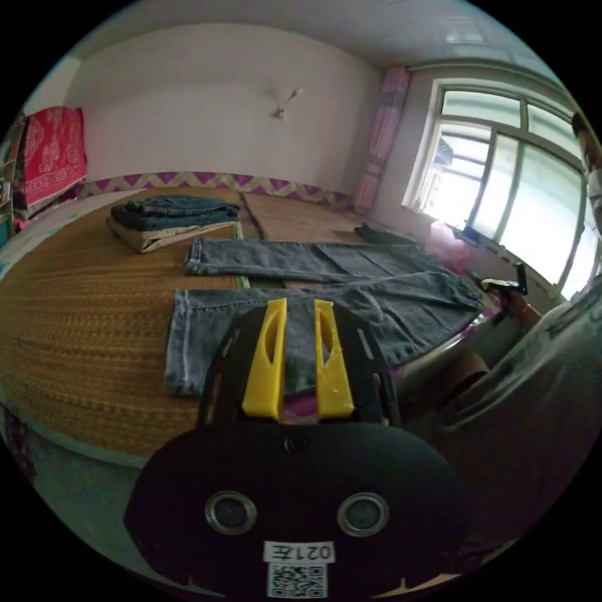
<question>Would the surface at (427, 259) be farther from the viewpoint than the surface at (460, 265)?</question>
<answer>No.</answer>
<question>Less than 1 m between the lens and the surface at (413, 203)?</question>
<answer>No.</answer>
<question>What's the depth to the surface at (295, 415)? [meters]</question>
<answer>0.237</answer>
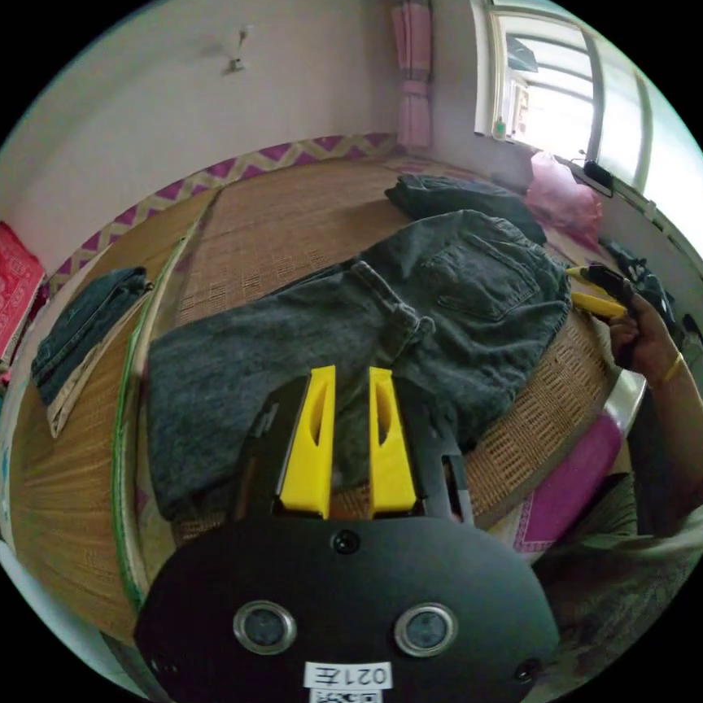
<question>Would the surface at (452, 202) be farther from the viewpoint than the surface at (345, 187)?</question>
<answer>No.</answer>
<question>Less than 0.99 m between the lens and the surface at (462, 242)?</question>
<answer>Yes.</answer>
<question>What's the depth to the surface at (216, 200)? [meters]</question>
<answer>1.108</answer>
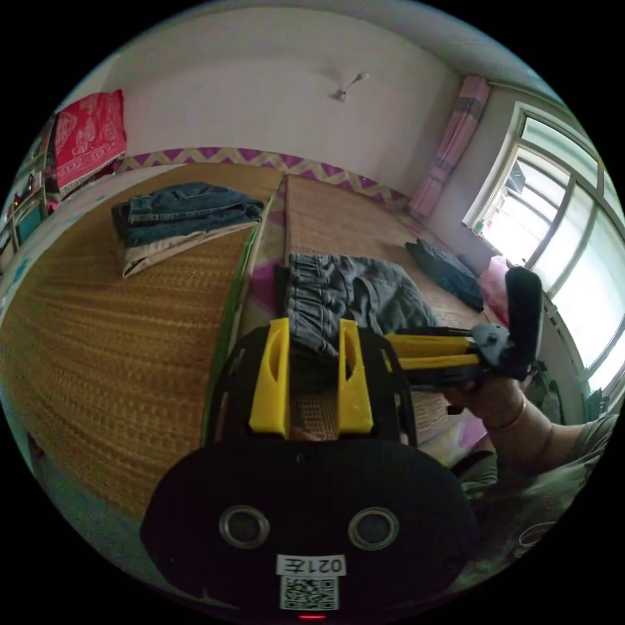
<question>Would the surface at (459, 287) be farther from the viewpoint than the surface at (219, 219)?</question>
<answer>Yes.</answer>
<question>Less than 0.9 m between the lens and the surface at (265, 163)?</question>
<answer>No.</answer>
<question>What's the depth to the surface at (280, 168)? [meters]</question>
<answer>1.646</answer>
